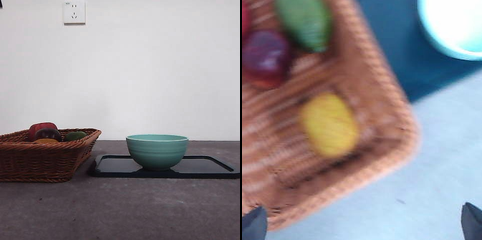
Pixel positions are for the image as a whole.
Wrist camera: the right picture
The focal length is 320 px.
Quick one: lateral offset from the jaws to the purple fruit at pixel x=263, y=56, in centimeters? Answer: left by 10.6 cm
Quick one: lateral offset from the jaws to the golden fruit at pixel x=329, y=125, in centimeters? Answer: left by 3.9 cm
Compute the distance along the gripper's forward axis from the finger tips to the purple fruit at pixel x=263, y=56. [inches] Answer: 9.4 in
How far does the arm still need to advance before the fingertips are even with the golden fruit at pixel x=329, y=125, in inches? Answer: 8.4 in
